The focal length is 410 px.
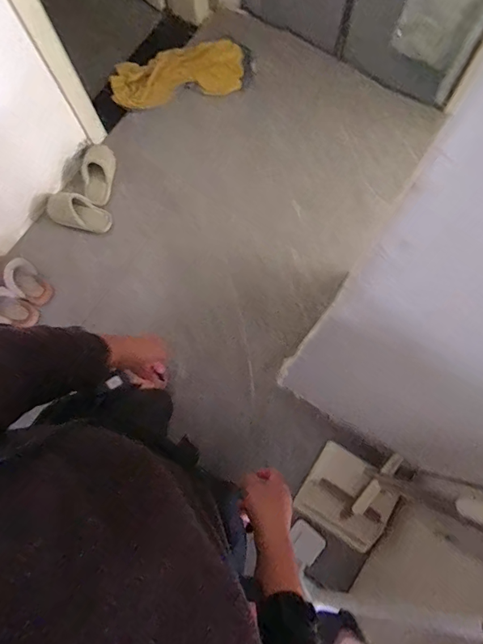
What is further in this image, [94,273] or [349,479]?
[94,273]

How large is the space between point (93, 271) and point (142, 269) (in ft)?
0.589

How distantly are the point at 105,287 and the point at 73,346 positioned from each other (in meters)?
1.127

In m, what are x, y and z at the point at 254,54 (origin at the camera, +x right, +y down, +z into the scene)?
(0.055, -1.102, 1.686)

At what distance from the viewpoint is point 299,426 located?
136.7 cm

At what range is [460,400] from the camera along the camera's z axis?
3.592 ft

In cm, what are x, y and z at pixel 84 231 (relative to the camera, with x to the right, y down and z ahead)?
(-59.1, -34.1, 154.6)

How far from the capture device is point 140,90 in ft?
5.602

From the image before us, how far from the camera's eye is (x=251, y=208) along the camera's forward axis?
63.40 inches

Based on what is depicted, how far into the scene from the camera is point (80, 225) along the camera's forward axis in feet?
5.030

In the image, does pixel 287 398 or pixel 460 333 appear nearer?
pixel 460 333

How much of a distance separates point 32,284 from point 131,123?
73.4 cm

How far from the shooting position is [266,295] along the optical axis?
1.653m

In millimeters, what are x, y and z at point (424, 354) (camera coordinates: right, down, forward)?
(538, 94, 1205)

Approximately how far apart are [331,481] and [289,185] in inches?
43.33

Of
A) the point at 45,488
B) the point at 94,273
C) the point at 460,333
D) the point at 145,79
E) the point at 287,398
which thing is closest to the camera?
the point at 45,488

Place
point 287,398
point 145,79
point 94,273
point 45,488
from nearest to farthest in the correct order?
point 45,488 < point 287,398 < point 94,273 < point 145,79

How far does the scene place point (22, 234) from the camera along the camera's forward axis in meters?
1.551

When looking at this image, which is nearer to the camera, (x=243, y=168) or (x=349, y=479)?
(x=349, y=479)

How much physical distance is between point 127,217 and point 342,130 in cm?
91.4

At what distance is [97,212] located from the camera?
1.537m

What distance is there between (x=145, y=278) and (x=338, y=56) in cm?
120.0

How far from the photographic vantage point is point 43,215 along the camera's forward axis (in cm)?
158.7
